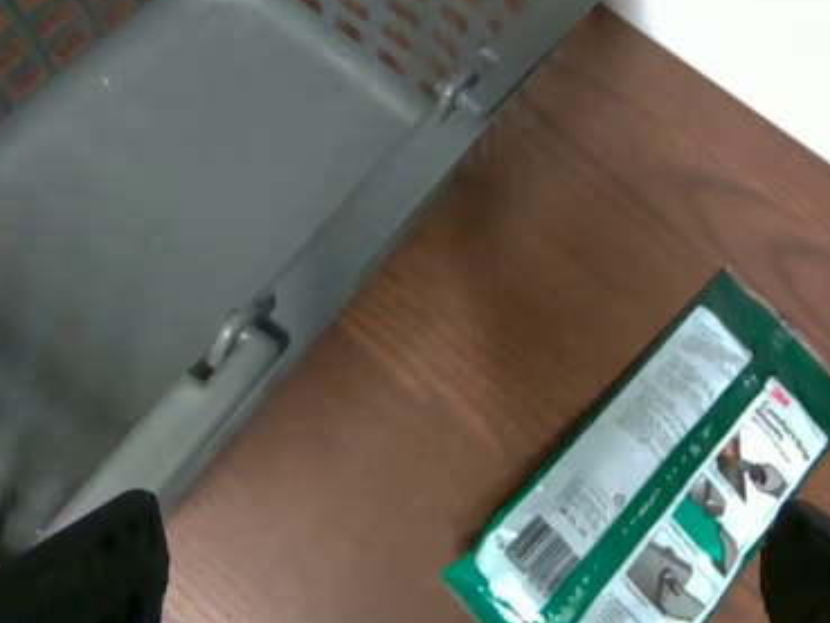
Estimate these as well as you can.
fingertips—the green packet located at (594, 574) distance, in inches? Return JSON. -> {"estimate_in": 14.3}
